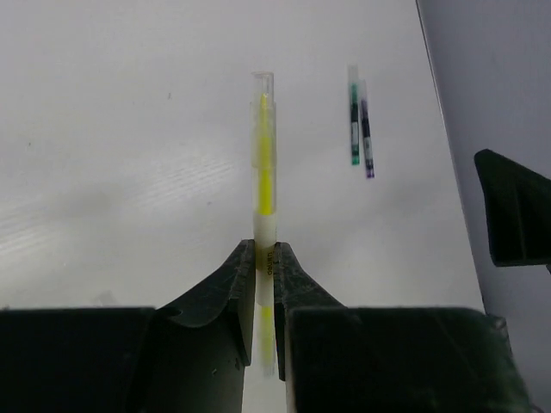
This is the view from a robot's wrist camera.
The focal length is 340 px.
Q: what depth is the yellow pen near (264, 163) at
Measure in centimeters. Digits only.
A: 12.8
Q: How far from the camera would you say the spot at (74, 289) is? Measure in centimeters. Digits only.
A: 29.9
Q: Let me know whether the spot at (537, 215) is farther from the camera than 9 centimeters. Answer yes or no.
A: yes
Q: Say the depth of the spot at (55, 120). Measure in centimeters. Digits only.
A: 29.6
